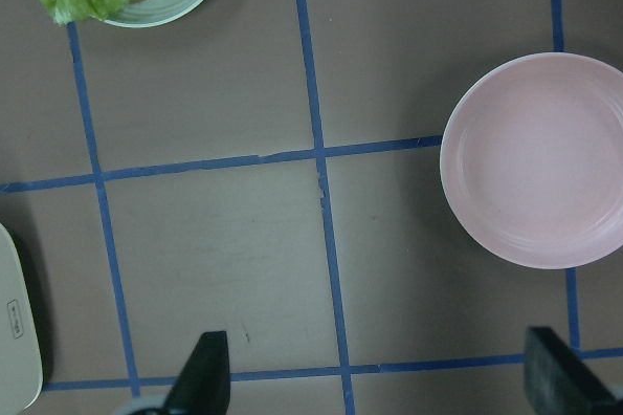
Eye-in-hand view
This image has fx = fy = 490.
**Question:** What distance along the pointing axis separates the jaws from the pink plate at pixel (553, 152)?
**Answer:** 32 cm

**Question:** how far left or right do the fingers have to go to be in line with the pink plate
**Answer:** right 20 cm

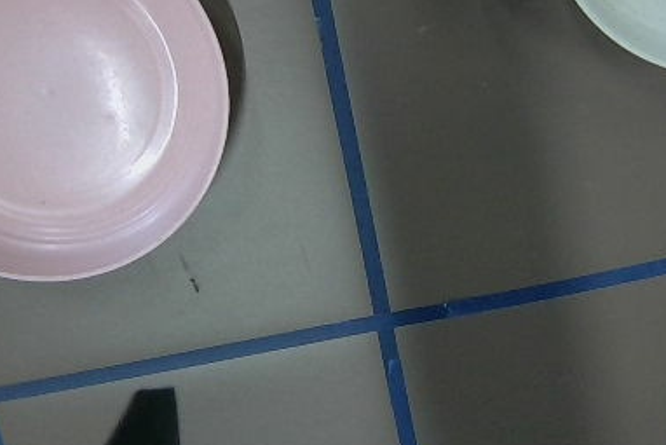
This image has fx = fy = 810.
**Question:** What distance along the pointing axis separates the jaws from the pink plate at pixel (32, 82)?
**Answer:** 29 cm

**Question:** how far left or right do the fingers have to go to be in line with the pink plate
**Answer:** left 19 cm

